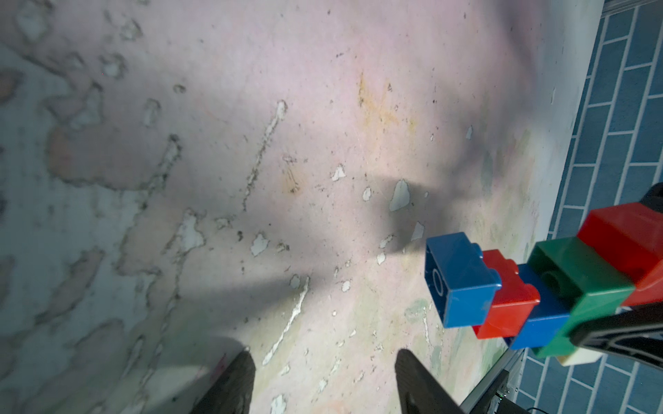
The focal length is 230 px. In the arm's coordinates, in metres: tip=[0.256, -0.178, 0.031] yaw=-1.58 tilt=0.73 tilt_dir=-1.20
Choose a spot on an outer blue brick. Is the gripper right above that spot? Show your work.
Outer blue brick: pixel (459, 279)
Going straight down, the gripper lands at: (298, 327)
Offset right in the image ~ 0.062 m
Offset up in the image ~ 0.021 m
Image right, in the arm's axes = (cos(yaw), sin(yaw)) = (cos(-1.58), sin(-1.58)) = (-0.009, -1.000)
Image up, in the arm's axes = (-sin(yaw), cos(yaw)) = (1.000, -0.009)
Move = offset right * image right + offset up * image up = 0.062 * (-0.009, -1.000) + 0.021 * (1.000, -0.009) = (0.020, -0.062) m
Goal = tip + move = (0.256, -0.178) + (0.020, -0.062) = (0.276, -0.240) m
Length of the move = sqrt(0.020**2 + (-0.062)**2) = 0.065 m
Lined up (within 0.02 m)? 0.065 >= 0.02, so no
